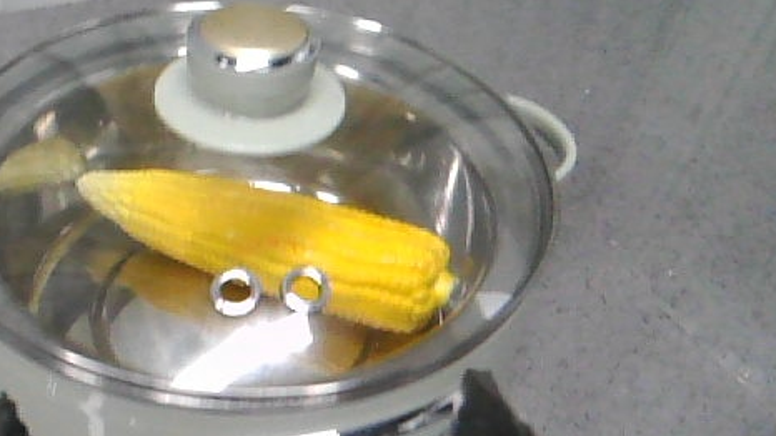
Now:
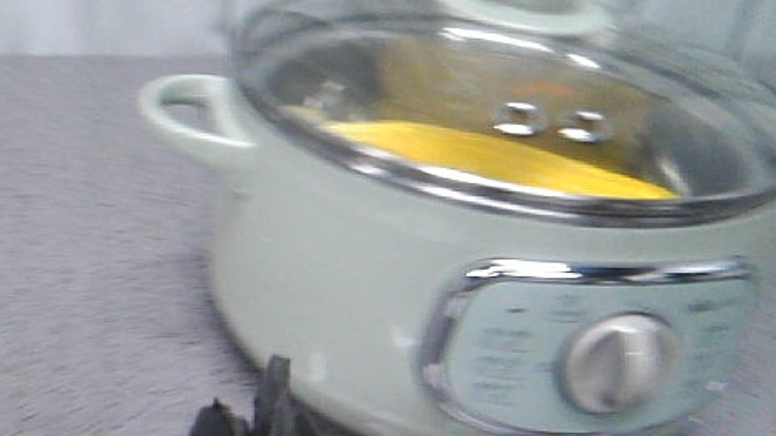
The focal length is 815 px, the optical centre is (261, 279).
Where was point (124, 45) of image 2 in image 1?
out of view
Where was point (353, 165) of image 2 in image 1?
[58, 369]
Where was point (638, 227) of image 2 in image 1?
[358, 398]
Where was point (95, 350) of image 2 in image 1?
out of view
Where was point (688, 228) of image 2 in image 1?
[410, 382]
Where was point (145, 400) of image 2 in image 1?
out of view
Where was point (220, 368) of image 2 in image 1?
out of view
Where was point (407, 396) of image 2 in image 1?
out of view
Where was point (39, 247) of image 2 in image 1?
out of view
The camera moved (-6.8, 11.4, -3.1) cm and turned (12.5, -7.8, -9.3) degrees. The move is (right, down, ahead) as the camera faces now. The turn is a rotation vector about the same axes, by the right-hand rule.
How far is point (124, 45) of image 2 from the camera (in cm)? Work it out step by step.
Same point in image 1: out of view, so can't triangulate
Estimated depth ≈ 72.2 cm
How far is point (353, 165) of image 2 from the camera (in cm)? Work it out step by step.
Same point in image 1: (58, 369)
Lens distortion: small
With the camera's turn undone = (58, 369) rotated by (-12.5, 7.8, 9.3) degrees = (140, 525)
Disparity in y = 525 - 165 = 360 px
Pixels from centre = 525 - 279 = 246 px
Depth = (focal length * move down - pixels from centre * move ahead) / disparity = (815 * 11.4 - 246 * (-3.1)) / 360 = (9291 - (-762.6)) / 360 = 10053.6 / 360 = 27.9 cm
